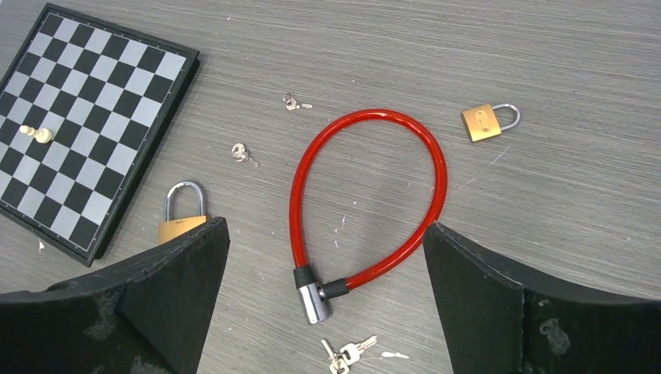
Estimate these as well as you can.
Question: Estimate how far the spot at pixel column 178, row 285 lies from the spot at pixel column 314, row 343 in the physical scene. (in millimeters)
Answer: 298 millimeters

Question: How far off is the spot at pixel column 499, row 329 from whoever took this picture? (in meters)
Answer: 0.083 meters

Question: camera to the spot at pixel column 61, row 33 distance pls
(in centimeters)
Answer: 52.0 centimeters

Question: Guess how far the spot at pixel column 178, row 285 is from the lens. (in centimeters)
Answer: 10.2 centimeters

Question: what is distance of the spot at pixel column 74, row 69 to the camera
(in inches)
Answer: 19.6 inches

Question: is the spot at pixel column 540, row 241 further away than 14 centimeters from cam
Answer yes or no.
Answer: yes

